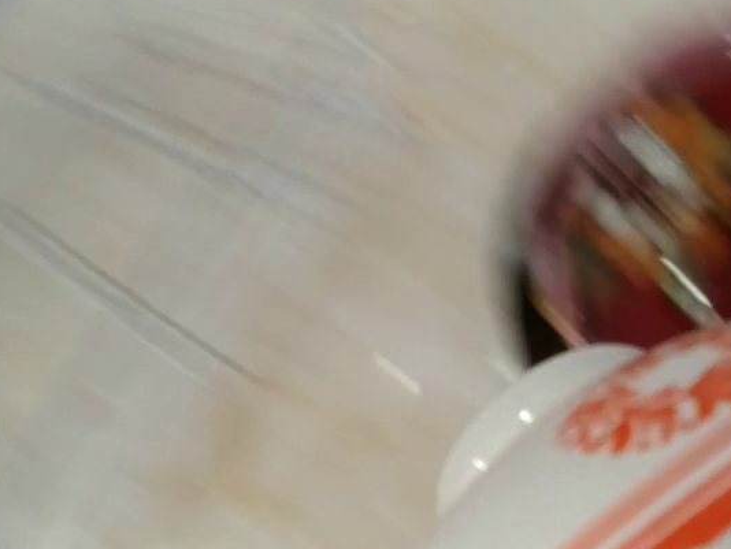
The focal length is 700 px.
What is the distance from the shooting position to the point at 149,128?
45.9 cm

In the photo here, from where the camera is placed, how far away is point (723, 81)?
25.2 centimetres

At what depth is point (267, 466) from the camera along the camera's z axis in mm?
337

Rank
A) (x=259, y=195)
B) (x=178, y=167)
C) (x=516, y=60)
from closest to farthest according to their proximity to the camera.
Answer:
(x=516, y=60)
(x=259, y=195)
(x=178, y=167)

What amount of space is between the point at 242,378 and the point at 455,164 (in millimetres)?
157

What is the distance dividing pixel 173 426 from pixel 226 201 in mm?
134

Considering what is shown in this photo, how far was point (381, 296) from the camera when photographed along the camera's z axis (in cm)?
34.8

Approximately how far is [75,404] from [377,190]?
0.218 m

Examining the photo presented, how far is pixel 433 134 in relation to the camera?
0.373 m

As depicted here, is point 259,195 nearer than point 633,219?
No

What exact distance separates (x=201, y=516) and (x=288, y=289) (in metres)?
0.126

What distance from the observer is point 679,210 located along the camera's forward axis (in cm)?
25.0

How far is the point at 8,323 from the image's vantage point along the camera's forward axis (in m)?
0.442

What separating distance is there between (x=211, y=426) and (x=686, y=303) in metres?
0.239

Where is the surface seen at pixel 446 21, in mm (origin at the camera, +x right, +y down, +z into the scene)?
(48, -150, 399)

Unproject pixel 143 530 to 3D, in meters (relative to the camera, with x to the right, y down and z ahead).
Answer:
(-0.118, 0.136, 0.349)

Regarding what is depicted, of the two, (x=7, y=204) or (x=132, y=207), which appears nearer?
(x=132, y=207)

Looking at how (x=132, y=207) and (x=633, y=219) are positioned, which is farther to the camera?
(x=132, y=207)

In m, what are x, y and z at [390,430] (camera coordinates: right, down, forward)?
(0.012, 0.073, 0.321)

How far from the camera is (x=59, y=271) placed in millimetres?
440

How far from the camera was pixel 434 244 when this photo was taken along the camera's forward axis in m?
0.348

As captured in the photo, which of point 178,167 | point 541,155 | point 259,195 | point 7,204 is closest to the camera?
point 541,155

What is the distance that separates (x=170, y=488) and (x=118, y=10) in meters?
0.384
